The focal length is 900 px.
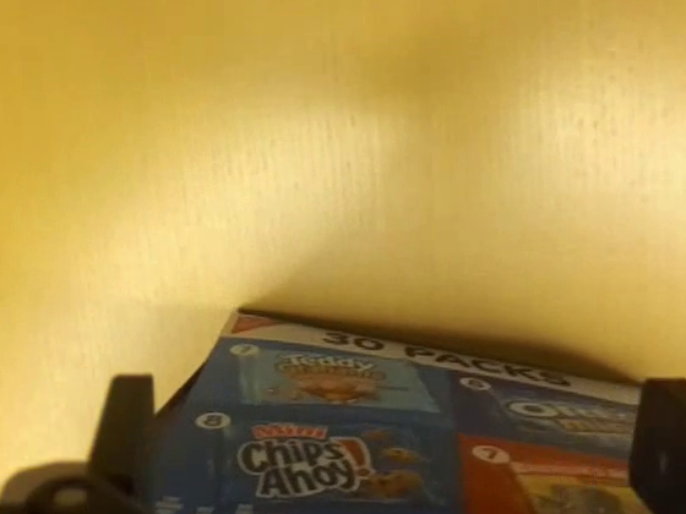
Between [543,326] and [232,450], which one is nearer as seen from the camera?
[232,450]

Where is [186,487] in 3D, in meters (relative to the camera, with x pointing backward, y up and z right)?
(-0.324, -0.085, -0.058)

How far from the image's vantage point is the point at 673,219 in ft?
1.596

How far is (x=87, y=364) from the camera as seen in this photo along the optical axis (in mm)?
530

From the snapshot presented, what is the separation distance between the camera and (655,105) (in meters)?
0.473

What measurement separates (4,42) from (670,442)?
0.440m

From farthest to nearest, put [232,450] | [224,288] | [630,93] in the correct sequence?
1. [224,288]
2. [630,93]
3. [232,450]

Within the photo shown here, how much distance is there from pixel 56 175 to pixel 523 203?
0.852 feet

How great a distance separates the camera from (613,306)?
0.500m

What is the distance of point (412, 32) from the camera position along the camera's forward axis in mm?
473

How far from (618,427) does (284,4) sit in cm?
26.6

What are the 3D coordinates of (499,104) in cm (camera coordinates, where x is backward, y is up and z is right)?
(-47.9, 7.8, 7.8)

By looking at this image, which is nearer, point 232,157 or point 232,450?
point 232,450

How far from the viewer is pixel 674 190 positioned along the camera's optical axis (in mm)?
482

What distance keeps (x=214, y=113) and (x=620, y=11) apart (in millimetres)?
210

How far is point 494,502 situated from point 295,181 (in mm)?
224

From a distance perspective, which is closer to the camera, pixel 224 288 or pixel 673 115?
pixel 673 115

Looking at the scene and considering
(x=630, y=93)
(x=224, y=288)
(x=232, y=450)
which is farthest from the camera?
(x=224, y=288)

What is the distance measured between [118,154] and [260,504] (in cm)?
25.3

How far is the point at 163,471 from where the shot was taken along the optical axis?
33.3cm

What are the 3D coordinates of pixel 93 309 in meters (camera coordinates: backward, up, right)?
(-0.521, -0.031, -0.149)

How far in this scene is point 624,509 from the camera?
0.340 metres

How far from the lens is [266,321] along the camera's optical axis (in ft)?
1.627
